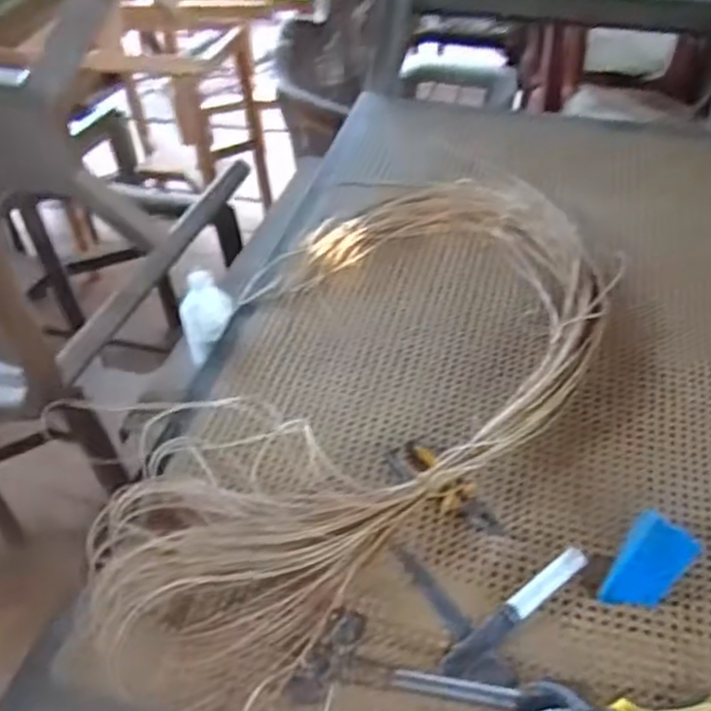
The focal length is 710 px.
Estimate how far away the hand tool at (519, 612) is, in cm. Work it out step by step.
Edge pixels: (444, 674), (584, 552)
Physical span across the line of sight: about 18.5 cm
Span in the image = sqrt((584 - 444)^2 + (674 - 552)^2) = 186 px
Distance = focal length * physical span / span in the image = 710 * 18.5 / 186 = 70.6 cm
